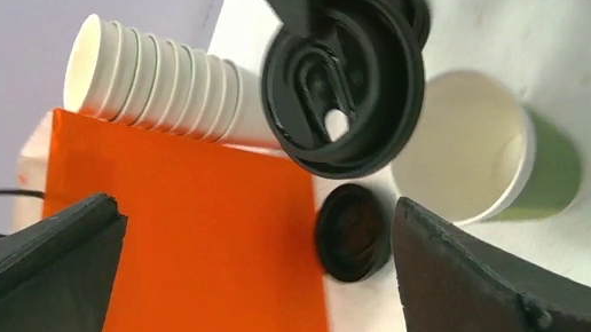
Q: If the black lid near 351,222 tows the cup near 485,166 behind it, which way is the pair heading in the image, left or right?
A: left
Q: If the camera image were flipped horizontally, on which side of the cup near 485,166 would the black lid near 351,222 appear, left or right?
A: right
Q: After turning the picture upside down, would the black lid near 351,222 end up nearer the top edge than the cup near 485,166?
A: yes
